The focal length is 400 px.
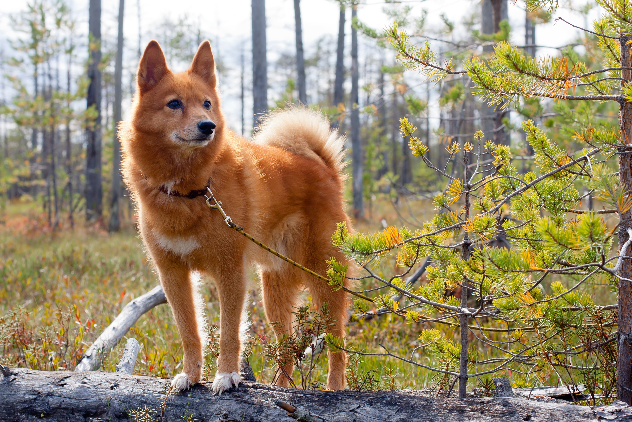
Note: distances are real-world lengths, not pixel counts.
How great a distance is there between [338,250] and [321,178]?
551mm

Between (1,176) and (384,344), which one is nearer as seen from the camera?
(384,344)

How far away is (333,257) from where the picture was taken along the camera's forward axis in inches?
84.7

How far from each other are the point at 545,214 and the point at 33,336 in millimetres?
3938

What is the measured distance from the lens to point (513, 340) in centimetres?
197

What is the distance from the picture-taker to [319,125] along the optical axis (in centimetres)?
314

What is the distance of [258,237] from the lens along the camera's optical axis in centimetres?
258

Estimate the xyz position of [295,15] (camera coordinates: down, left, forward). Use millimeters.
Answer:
(-5884, 619, 12062)

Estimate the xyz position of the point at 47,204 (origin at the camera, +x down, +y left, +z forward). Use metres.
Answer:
(-0.22, 9.41, 14.05)

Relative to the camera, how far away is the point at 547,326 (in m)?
1.86

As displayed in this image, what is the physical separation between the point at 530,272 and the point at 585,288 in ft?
3.08

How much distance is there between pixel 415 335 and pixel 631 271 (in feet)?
7.87

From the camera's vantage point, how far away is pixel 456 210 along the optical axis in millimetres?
2107

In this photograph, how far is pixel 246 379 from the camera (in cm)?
225

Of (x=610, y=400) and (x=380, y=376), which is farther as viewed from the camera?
(x=380, y=376)

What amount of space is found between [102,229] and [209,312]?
8331mm

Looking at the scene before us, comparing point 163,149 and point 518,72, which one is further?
point 163,149

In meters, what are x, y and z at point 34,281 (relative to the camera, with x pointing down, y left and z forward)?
(0.95, 3.81, 5.41)

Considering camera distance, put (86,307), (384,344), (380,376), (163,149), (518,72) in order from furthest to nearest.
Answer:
(86,307) > (384,344) > (380,376) > (163,149) > (518,72)

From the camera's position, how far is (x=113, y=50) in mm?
16906

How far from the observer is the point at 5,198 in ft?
58.8

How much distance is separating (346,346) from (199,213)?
1.12 metres

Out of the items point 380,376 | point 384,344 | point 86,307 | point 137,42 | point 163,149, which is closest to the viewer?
point 163,149
